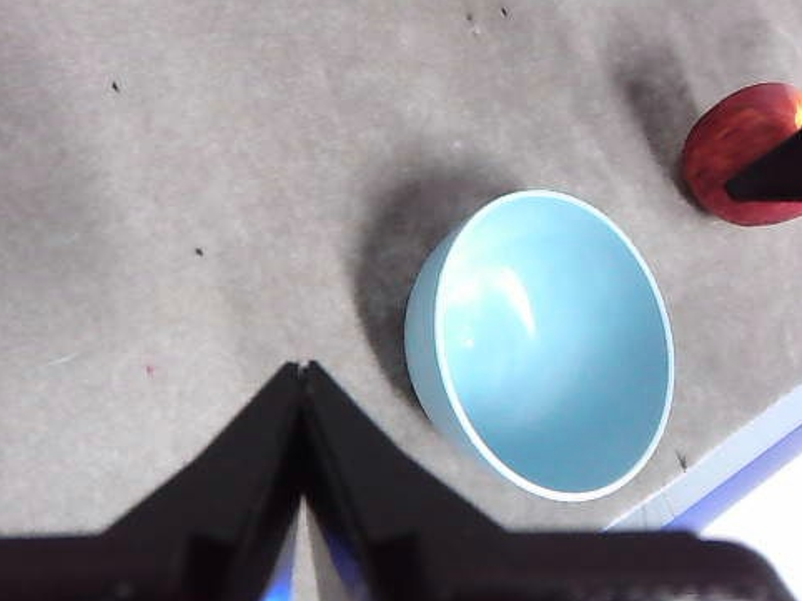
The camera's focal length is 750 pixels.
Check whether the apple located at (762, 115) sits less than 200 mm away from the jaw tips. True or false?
false

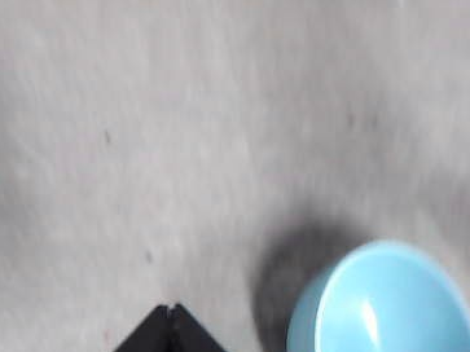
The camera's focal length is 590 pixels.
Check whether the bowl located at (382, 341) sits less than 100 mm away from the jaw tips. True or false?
false

